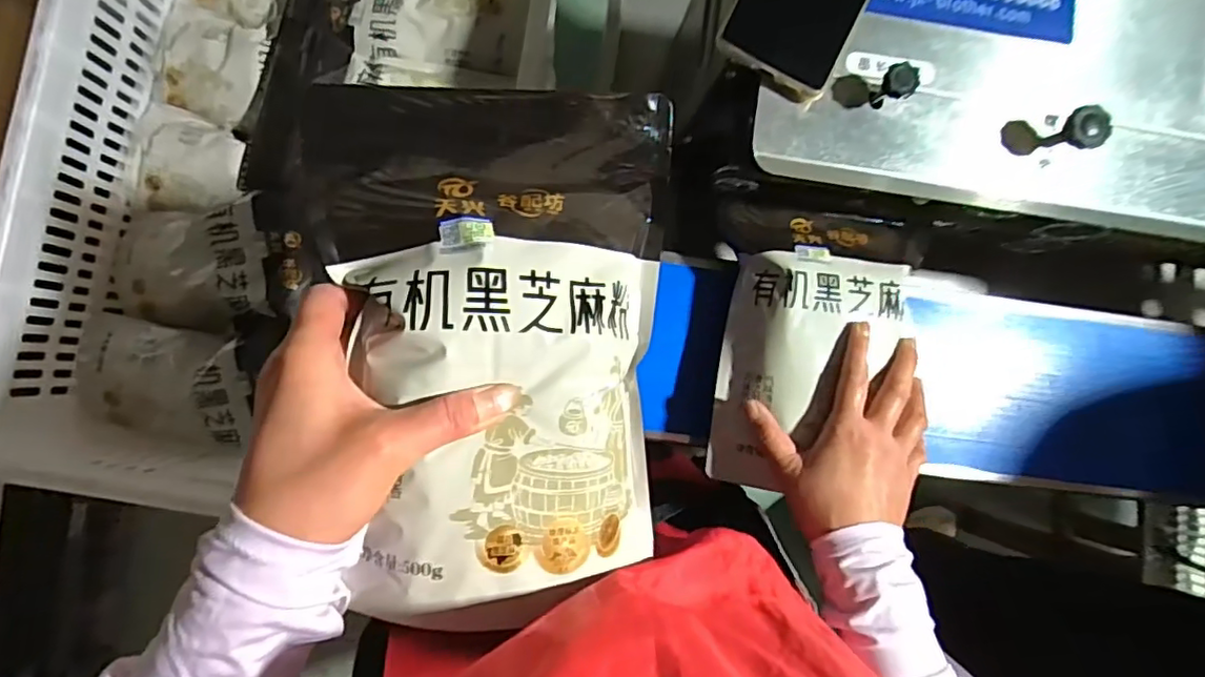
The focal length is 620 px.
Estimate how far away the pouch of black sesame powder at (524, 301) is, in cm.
29.1
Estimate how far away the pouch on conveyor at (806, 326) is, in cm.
45.9
